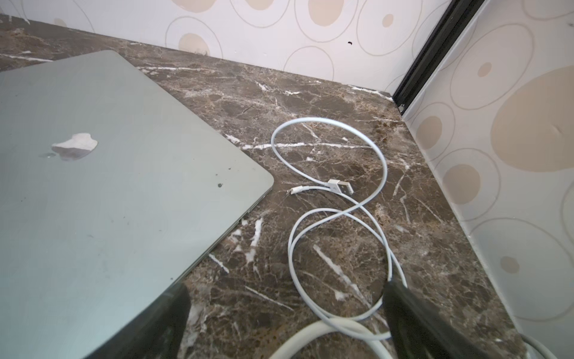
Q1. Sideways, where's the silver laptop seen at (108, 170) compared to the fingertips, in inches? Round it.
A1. left by 6 inches

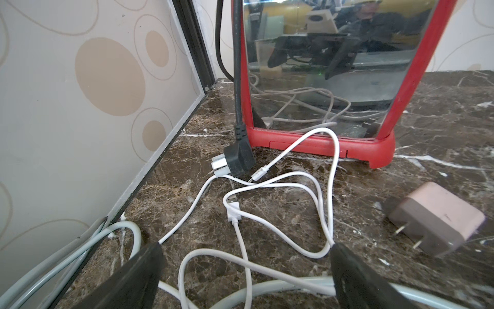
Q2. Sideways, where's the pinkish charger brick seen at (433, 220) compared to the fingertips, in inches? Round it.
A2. right by 6 inches

